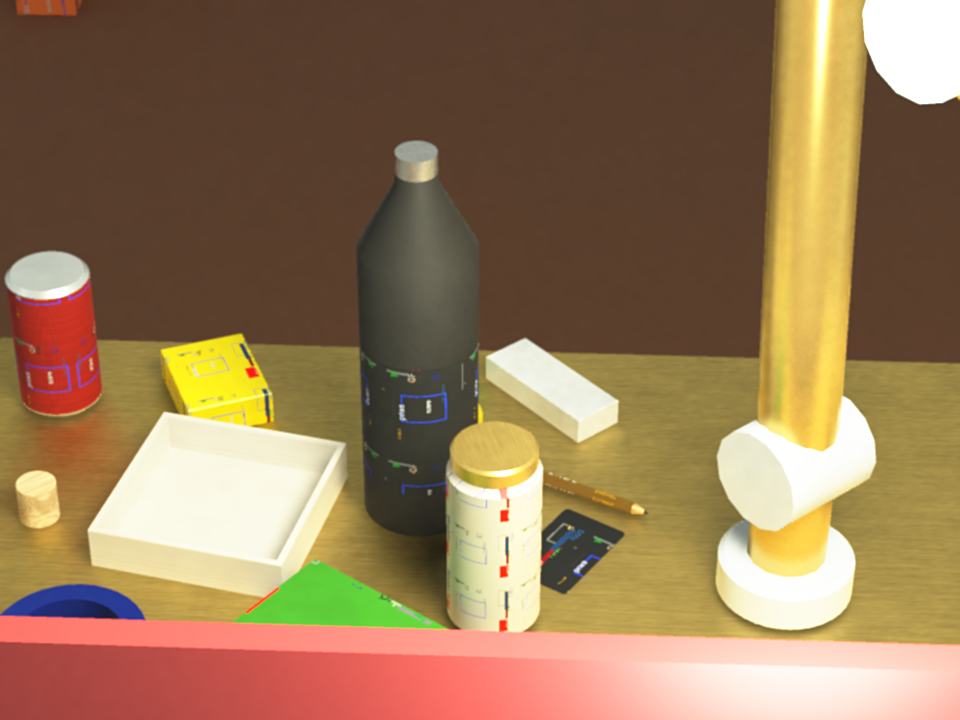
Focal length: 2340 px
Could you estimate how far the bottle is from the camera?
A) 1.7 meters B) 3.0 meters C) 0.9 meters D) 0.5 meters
A)
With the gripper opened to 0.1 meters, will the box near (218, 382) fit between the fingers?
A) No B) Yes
B)
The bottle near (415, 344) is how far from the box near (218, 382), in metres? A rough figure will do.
0.3 meters.
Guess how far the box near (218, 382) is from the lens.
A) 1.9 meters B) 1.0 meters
A)
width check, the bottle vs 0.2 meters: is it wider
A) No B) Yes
A)
